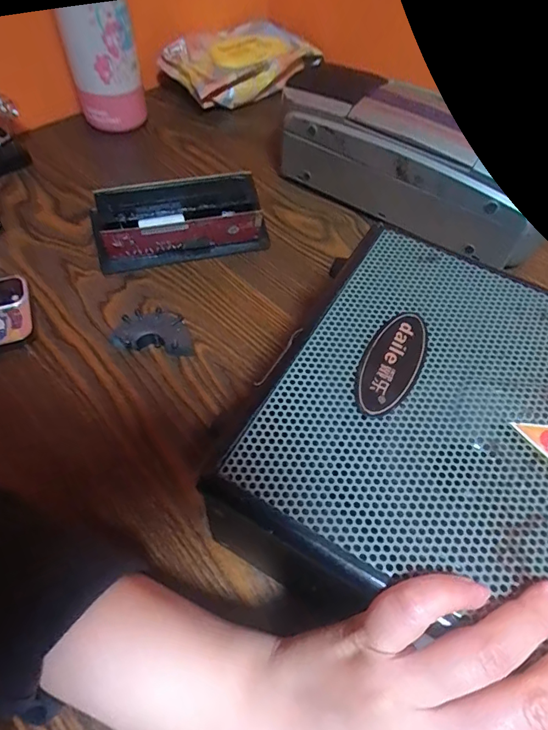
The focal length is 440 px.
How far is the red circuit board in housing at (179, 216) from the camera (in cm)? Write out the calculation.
Edge pixels: (93, 234), (260, 206)
Actual size ≈ 15.1 cm
Size in pixels = sqrt((260 - 93)^2 + (234 - 206)^2) = 169 px
Distance from the camera = focal length * actual size / size in pixels = 440 * 15.1 / 169 = 39.3 cm
